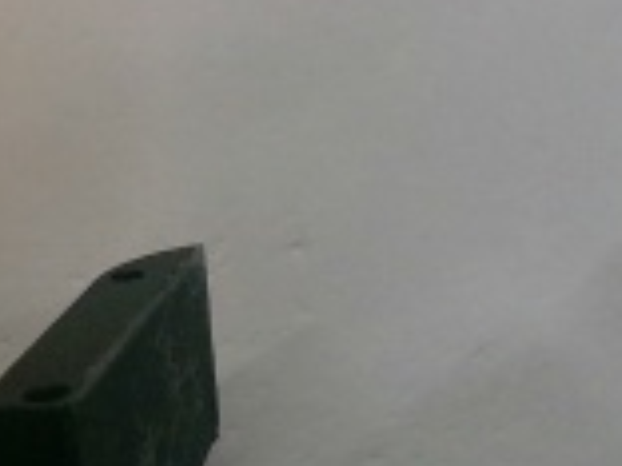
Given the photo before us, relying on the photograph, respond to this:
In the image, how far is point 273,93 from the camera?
141 mm

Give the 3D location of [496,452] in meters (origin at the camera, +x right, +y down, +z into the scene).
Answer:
(0.025, 0.029, 0.112)

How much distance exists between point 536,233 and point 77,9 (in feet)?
0.27

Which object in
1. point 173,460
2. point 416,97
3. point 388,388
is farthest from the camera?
point 416,97

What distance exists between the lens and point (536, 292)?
123 millimetres

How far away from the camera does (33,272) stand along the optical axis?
4.99 inches

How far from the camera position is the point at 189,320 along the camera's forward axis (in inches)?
3.76

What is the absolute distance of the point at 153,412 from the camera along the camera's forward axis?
0.279ft

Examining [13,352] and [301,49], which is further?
[301,49]

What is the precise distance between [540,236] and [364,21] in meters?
0.05

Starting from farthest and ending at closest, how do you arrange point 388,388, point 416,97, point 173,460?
point 416,97, point 388,388, point 173,460

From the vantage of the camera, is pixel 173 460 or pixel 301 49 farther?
pixel 301 49

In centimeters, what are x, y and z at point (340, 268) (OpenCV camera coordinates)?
(0.5, 0.5, 12.6)

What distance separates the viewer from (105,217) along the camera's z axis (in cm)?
13.1

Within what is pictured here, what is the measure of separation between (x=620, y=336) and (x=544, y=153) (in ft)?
0.11

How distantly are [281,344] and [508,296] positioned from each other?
0.109ft

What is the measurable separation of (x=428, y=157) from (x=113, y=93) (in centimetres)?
4.9

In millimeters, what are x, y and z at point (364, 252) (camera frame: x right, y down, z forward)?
(8, 3, 127)

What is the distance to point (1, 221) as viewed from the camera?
13.1 cm

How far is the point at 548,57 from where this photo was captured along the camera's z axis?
0.14 metres

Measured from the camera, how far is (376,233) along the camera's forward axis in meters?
0.13
